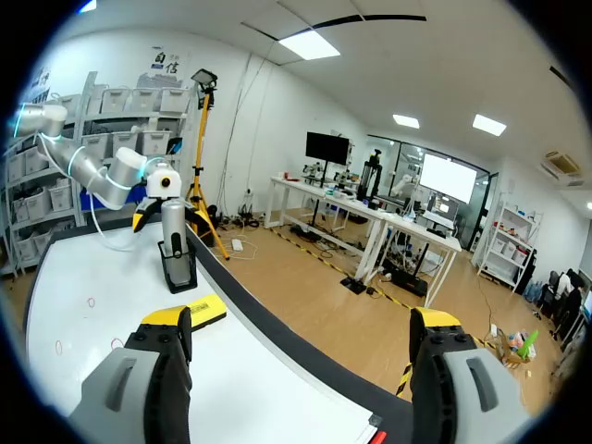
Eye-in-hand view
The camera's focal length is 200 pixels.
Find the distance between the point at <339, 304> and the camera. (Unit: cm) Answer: around 156.4 cm
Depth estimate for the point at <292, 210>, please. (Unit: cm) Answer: around 386.1 cm
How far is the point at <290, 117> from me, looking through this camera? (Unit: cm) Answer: around 311.9 cm
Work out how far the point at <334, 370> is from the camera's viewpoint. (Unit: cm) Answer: around 27.0 cm
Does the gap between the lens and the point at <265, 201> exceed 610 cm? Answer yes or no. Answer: no
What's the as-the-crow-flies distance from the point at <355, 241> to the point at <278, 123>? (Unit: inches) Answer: around 93.0 in
